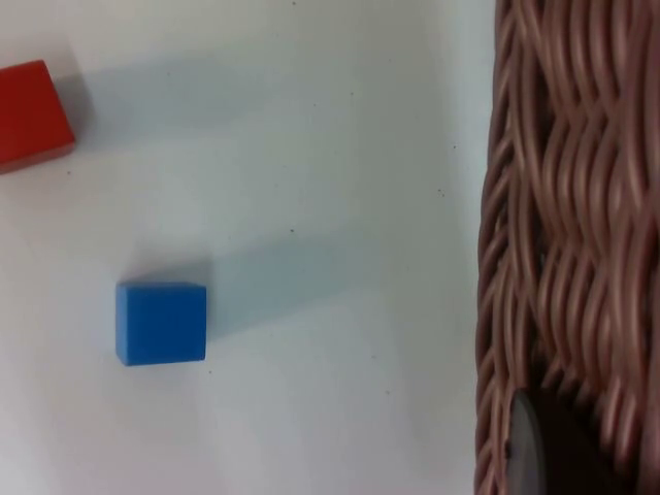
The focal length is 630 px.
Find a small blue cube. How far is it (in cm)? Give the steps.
Pixel: (161, 325)
Edges: (161, 282), (161, 363)
Apparent span = 363 − 282 = 81 px
Real span ≈ 3.0 cm
Distance from the camera = focal length × real span / apparent span = 630 × 3.0 / 81 = 23.3 cm
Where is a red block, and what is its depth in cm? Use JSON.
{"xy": [33, 114], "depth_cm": 21.4}
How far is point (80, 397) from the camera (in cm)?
24.5
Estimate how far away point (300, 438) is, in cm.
28.5
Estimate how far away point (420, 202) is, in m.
0.313
